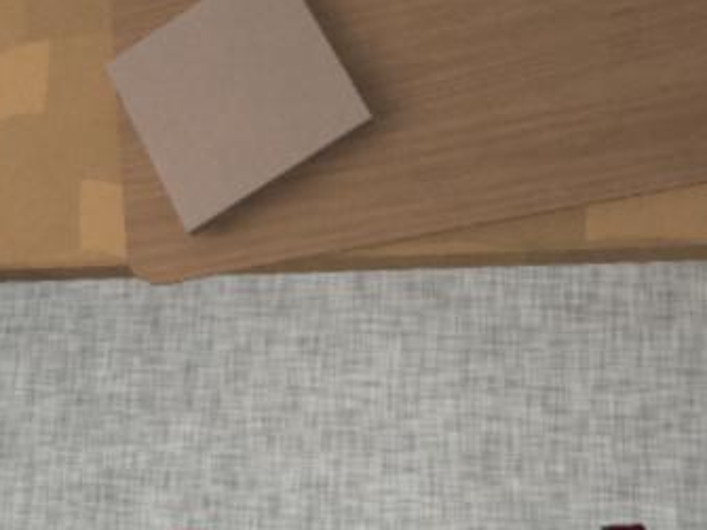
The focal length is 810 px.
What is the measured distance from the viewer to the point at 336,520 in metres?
1.10

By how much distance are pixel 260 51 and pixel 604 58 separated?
0.359 feet

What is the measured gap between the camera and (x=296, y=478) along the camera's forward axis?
1.13 meters

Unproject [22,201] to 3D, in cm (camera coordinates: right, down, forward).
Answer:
(-11.4, -2.2, 29.3)

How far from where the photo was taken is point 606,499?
1.01 metres

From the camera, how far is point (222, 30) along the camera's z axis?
27.4cm

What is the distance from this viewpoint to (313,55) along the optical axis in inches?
10.32

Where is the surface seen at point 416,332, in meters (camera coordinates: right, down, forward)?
(0.089, 0.094, 1.119)

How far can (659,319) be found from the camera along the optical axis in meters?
1.03

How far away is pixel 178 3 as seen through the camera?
28.8 cm

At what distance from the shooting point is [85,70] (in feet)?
0.97
